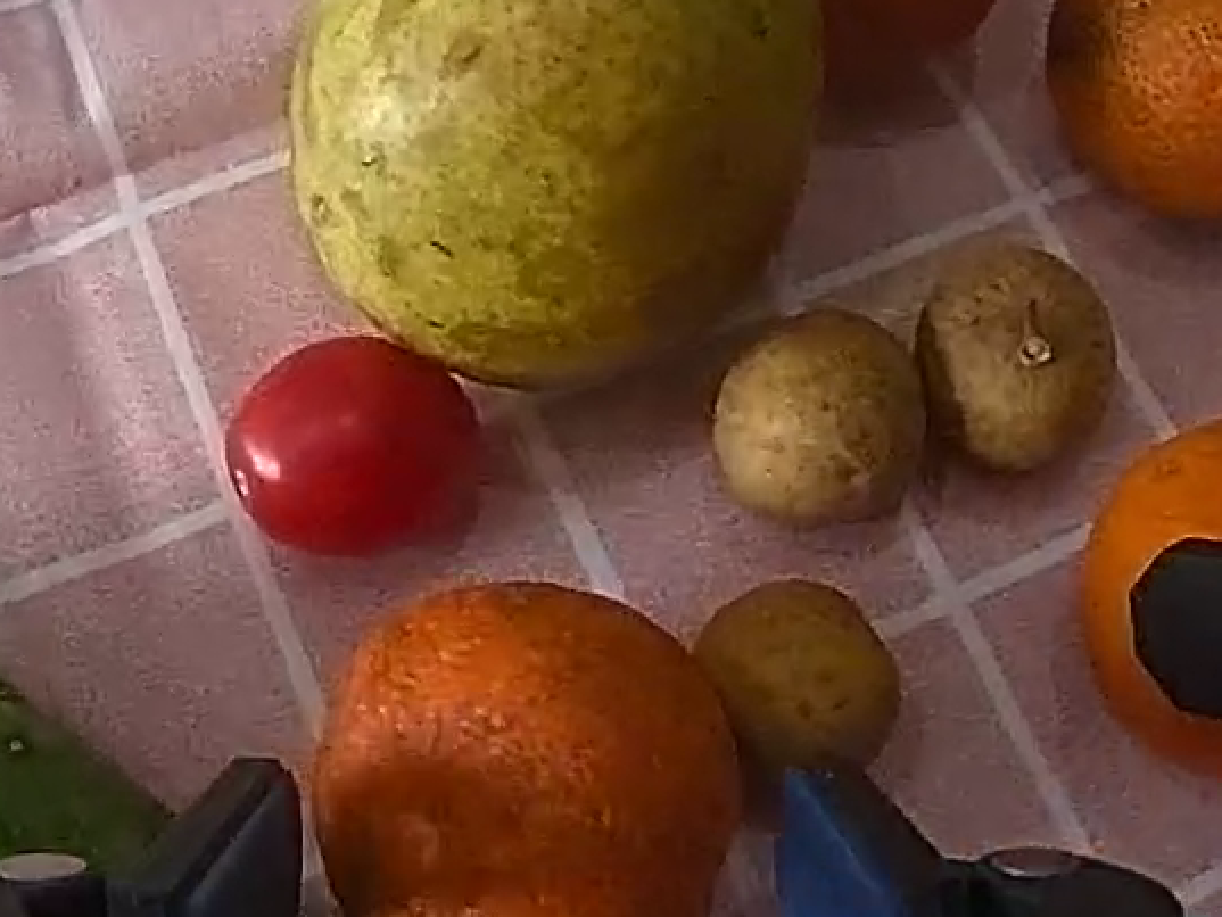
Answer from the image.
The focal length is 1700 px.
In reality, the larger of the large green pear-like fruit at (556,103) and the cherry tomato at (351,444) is the large green pear-like fruit.
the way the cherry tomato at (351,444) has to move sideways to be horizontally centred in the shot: right.
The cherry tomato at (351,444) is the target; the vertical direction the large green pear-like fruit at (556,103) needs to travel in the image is down.
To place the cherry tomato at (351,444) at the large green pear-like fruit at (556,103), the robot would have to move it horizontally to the right in the image.
